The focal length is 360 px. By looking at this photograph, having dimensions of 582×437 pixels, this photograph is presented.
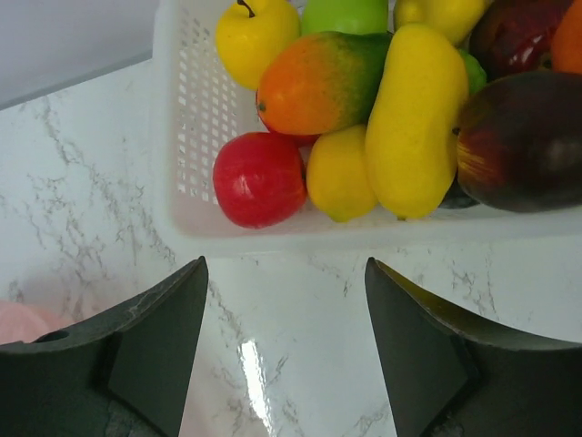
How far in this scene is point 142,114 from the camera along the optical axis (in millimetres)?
398

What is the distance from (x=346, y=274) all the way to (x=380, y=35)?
7.59 inches

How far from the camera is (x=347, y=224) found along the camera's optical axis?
0.310 metres

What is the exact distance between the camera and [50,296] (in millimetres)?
378

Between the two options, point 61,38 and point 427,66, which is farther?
point 61,38

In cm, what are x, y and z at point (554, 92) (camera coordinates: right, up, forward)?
(13.4, 6.4, 17.8)

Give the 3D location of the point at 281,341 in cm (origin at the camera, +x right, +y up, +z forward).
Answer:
(-0.7, -10.9, 31.8)

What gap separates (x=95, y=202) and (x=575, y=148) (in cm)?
41.5

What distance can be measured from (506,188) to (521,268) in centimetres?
14.3

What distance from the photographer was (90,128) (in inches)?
16.13

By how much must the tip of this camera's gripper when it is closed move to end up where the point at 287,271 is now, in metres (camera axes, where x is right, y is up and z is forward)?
(0.000, -0.028, 0.180)

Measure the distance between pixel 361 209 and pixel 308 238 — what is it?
0.068 metres

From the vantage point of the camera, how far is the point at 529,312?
0.280 meters

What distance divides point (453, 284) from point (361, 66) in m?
0.191

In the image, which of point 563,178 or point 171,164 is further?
point 171,164

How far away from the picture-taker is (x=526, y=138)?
0.575 feet

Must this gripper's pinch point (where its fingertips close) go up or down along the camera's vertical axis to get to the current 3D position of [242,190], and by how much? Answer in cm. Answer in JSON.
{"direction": "up", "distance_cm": 4.2}

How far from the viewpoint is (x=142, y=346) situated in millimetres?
85

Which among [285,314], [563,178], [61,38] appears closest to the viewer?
[563,178]

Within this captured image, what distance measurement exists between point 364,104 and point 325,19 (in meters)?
0.089

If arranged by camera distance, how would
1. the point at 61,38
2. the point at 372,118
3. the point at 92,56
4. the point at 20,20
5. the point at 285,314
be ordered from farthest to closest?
the point at 92,56 → the point at 61,38 → the point at 20,20 → the point at 285,314 → the point at 372,118

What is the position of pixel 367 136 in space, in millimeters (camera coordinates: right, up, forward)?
(52, 55, 235)

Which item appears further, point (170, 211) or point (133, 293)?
point (133, 293)

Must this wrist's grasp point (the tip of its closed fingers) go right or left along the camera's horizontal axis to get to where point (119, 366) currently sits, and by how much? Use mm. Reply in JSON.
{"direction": "left", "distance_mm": 34}

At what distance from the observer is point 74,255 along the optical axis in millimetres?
382

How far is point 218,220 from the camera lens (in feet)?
1.019

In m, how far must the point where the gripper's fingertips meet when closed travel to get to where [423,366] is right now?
0.073
